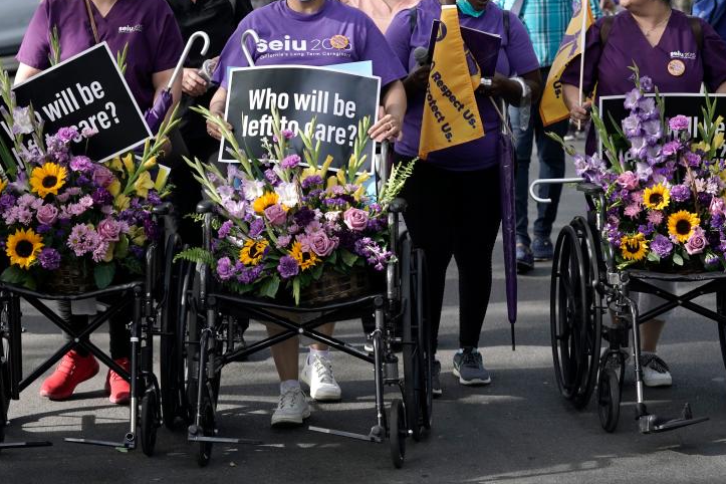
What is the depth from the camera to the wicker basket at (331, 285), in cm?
1131.2
